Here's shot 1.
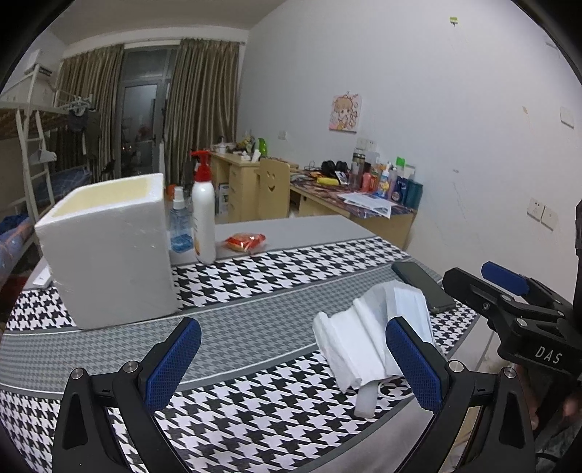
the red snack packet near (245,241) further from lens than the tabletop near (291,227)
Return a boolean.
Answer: False
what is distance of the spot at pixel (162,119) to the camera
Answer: 2.717 metres
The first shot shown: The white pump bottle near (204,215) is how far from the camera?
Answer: 0.346 metres
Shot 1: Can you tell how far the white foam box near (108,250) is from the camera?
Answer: 0.183 metres
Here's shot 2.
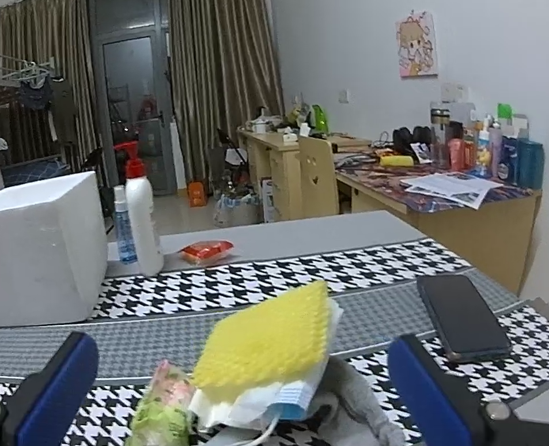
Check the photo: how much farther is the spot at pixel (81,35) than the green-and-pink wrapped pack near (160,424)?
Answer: 2.941 metres
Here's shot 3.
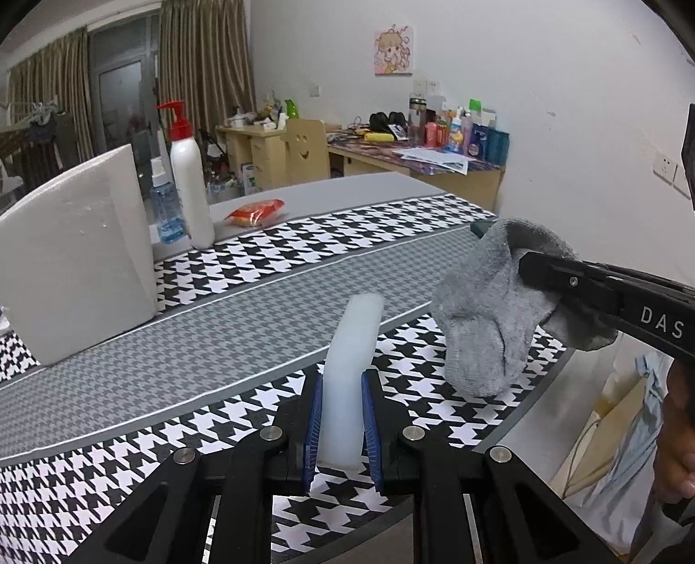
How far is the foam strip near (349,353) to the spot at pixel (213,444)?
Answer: 0.111 metres
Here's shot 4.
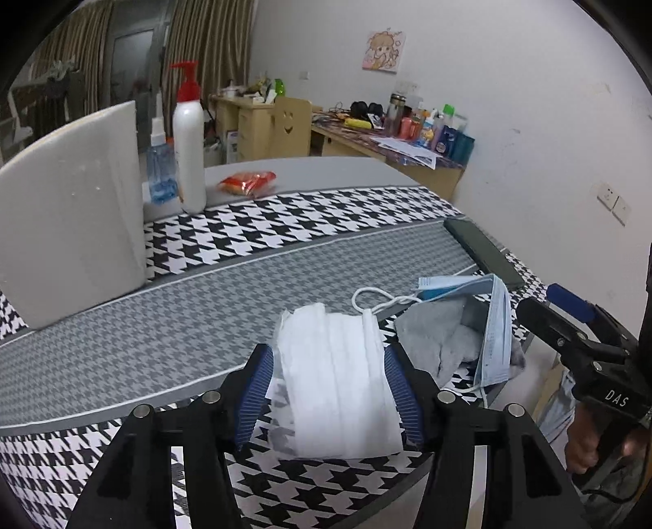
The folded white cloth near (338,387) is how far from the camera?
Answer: 0.149 metres
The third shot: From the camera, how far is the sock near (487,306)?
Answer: 0.152 metres
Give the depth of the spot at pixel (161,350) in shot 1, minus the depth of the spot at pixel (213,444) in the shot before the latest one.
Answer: -0.071 metres
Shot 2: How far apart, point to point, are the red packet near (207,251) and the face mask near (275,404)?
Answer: 0.358 metres
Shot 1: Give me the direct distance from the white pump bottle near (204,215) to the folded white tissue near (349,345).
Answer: 0.291 metres
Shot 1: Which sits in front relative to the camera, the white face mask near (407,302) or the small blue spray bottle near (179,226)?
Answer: The white face mask
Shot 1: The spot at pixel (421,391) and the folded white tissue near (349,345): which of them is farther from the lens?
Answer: The folded white tissue near (349,345)
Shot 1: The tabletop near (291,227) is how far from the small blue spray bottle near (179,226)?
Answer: 0.292 metres
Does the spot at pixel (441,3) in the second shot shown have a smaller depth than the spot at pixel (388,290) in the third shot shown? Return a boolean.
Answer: False
